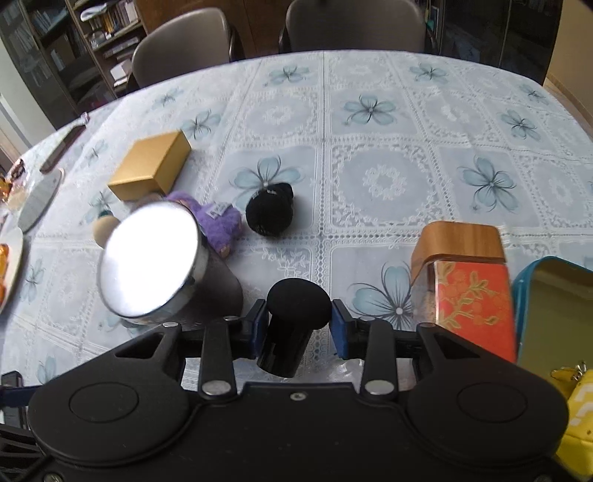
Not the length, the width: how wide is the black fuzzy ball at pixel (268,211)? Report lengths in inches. About 1.6 in
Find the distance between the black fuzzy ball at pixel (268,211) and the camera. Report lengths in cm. About 22.6 cm
